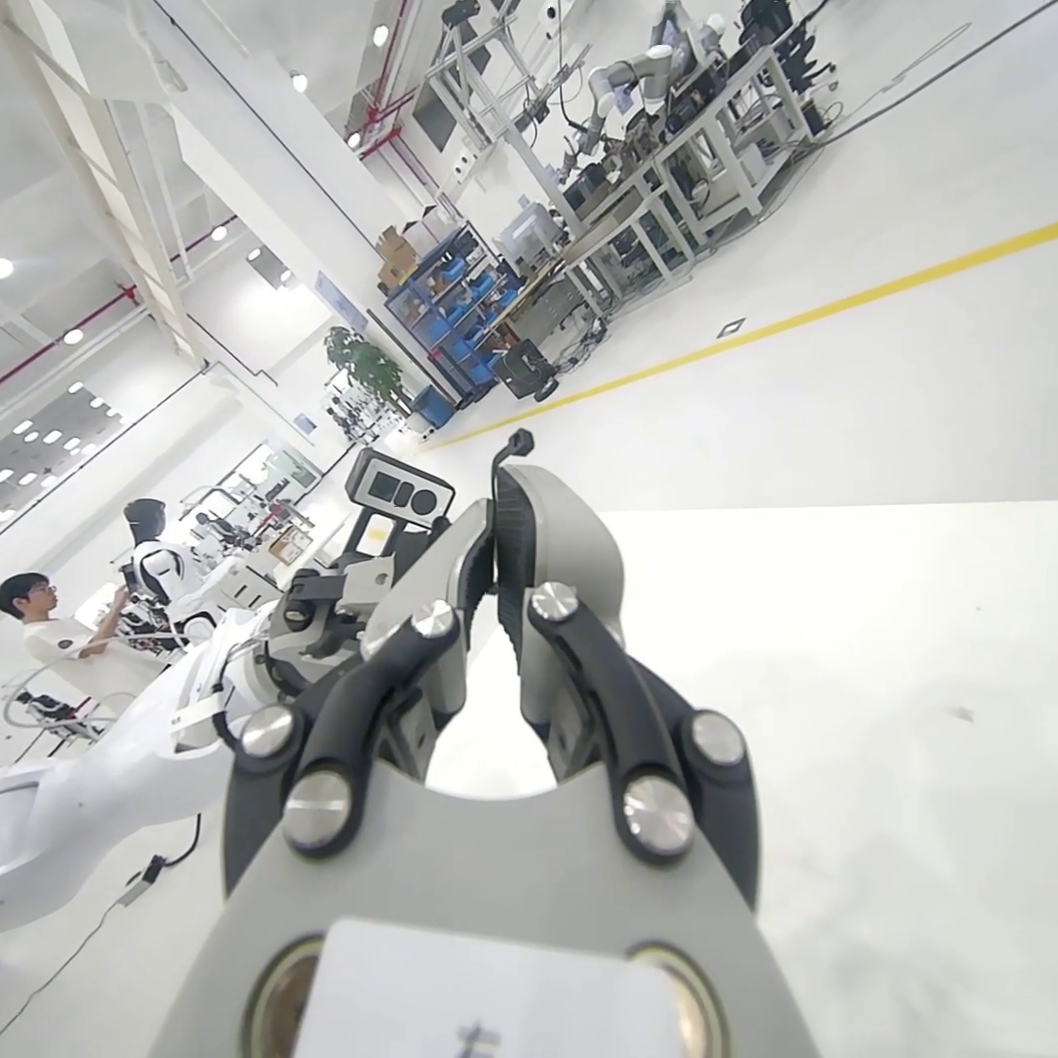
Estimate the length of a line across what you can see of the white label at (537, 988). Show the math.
Physical span: about 3.6 cm
Edges: (313, 988), (671, 988)
Span in the image = 671 - 313 = 358 px
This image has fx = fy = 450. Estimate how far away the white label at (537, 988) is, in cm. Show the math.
Distance from the camera = focal length * physical span / span in the image = 450 * 3.6 / 358 = 4.5 cm
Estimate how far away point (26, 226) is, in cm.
450.9
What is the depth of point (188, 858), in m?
2.305
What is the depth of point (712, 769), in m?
0.063
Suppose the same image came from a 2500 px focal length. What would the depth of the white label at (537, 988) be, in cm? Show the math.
Distance from the camera = focal length * physical span / span in the image = 2500 * 3.6 / 358 = 25.1 cm
